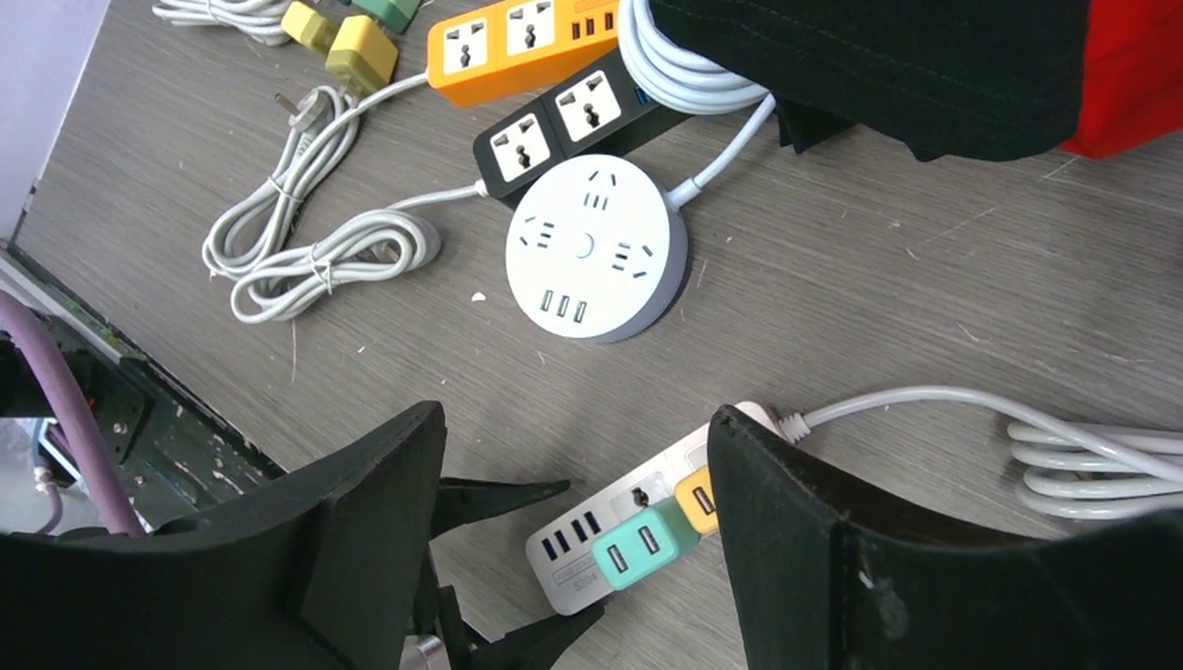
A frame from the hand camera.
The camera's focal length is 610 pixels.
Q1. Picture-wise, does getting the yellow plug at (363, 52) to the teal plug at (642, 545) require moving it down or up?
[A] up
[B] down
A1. [B] down

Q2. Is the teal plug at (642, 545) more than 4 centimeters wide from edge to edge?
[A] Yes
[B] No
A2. [B] No

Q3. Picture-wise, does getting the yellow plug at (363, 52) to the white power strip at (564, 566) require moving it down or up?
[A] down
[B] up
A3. [A] down

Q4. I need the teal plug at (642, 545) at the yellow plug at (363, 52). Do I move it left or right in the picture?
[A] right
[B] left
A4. [B] left

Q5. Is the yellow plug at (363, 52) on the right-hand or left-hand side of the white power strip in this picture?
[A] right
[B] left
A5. [B] left

